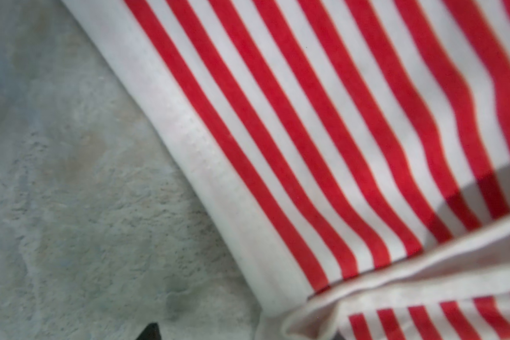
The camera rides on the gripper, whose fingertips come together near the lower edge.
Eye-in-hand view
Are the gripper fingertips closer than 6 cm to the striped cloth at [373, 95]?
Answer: no
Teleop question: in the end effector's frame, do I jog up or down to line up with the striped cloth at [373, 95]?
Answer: up
